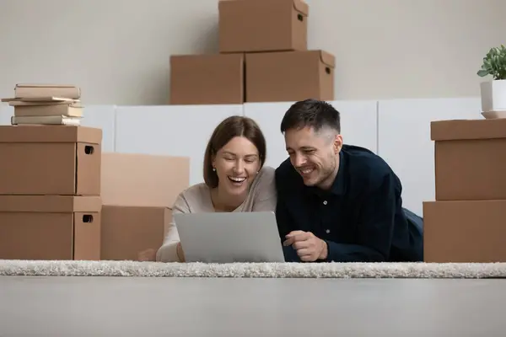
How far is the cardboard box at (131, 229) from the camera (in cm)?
335.2
